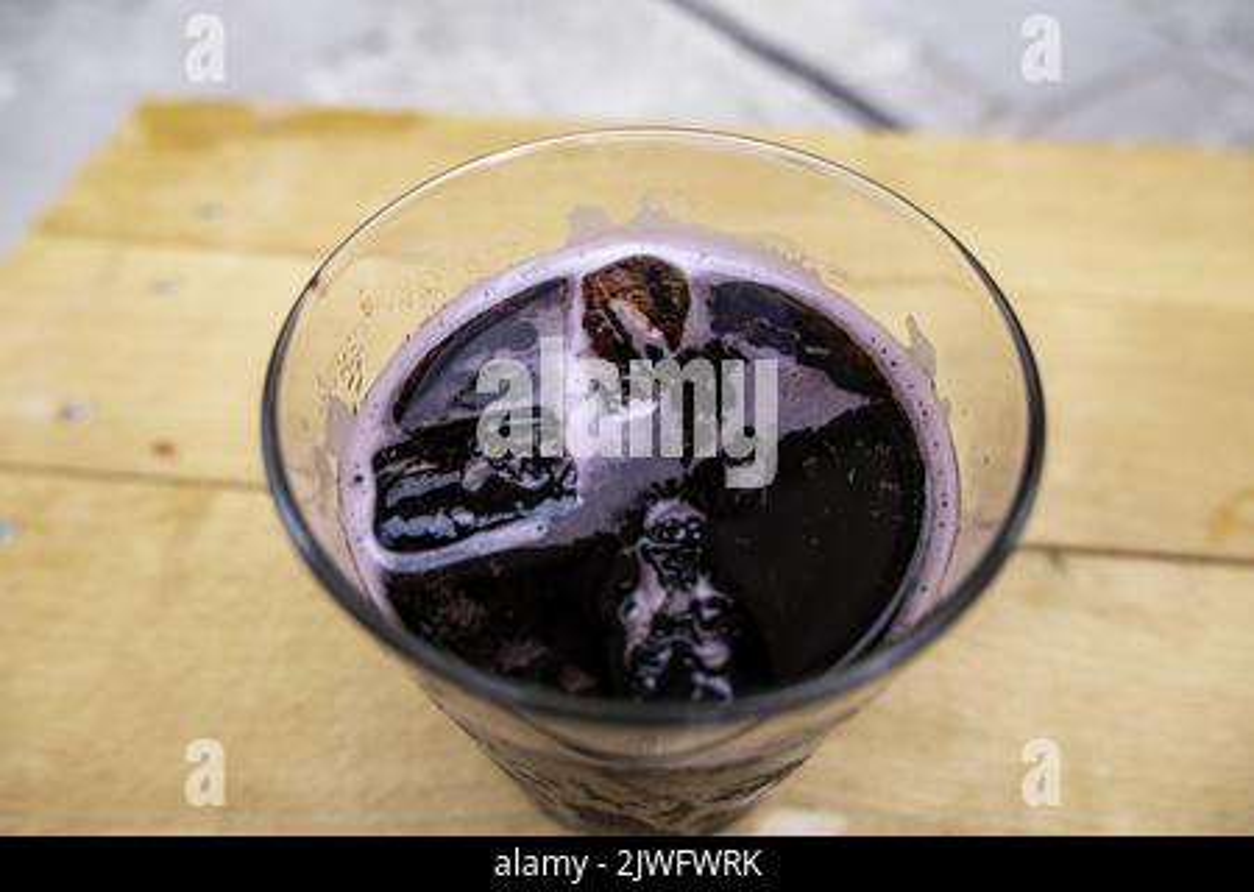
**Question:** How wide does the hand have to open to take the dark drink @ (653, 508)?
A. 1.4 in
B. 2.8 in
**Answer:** B.

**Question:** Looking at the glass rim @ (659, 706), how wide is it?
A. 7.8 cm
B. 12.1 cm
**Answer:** A.

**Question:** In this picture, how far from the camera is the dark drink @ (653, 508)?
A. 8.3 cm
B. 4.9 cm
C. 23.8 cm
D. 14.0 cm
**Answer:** C.

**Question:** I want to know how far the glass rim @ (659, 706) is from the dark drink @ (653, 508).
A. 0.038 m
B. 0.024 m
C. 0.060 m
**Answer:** A.

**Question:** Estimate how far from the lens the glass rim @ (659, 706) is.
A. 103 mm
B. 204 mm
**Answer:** B.

